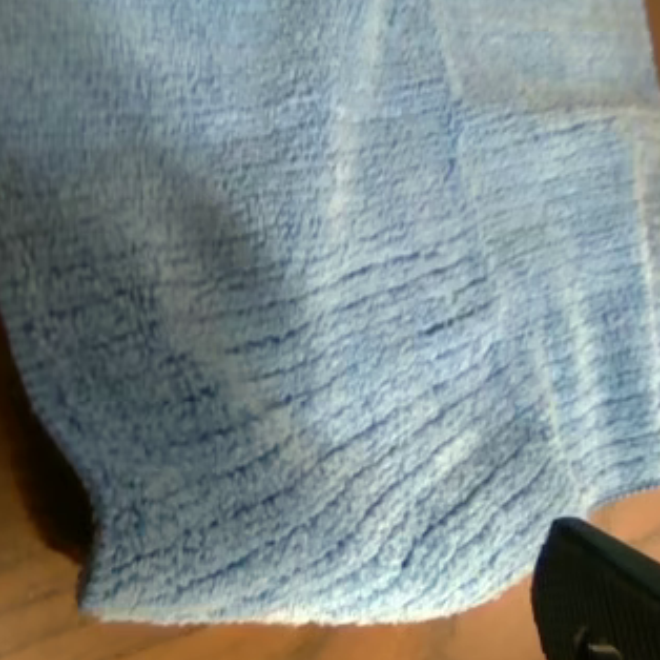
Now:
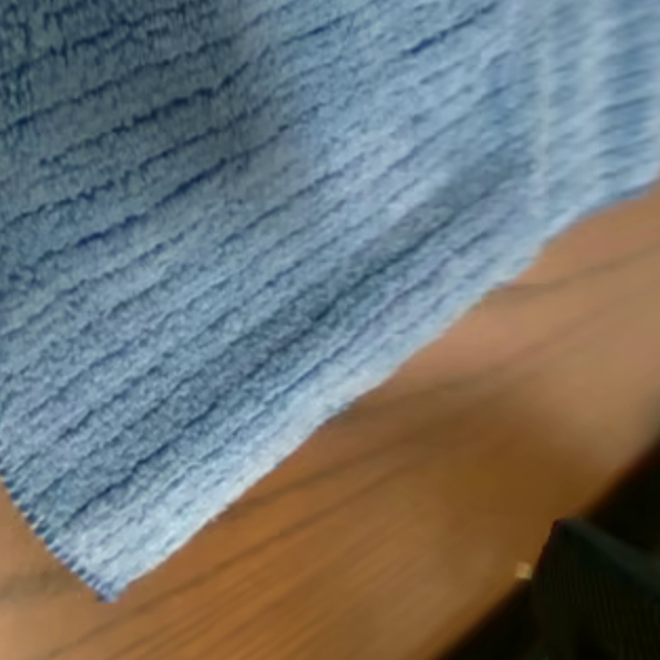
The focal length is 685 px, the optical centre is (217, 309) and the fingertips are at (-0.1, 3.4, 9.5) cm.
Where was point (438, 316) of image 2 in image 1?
[494, 572]
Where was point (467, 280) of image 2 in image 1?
[517, 536]
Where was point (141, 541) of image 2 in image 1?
out of view
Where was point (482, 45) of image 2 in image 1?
[482, 333]
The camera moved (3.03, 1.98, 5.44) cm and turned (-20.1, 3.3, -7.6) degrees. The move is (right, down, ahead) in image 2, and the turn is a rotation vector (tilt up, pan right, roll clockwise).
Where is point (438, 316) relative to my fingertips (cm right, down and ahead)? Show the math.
Match in image 1: (494, 572)
Lens distortion: too large to triangulate
Depth by eye: about 19.2 cm
Right of the camera = (x - centre x) * depth / focal length = (438 - 217) * 19.2 / 685 = 6.2 cm
Down from the camera = (y - centre y) * depth / focal length = (316 - 309) * 19.2 / 685 = 0.2 cm
Offset = (right, down, depth) - fingertips = (6.2, 0.2, 19.2) - (-0.1, 3.4, 9.5) = (6.3, -3.2, 9.7) cm
Between the fingers? no
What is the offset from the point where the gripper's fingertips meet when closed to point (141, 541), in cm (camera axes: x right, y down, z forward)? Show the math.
Match in image 1: out of view, so can't triangulate
Depth by eye: about 15.0 cm
Right of the camera = (x - centre x) * depth / focal length = (141 - 217) * 15.0 / 685 = -1.7 cm
Down from the camera = (y - centre y) * depth / focal length = (541 - 309) * 15.0 / 685 = 5.1 cm
Offset = (right, down, depth) - fingertips = (-1.7, 5.1, 15.0) - (-0.1, 3.4, 9.5) = (-1.6, 1.7, 5.5) cm
Between the fingers? no
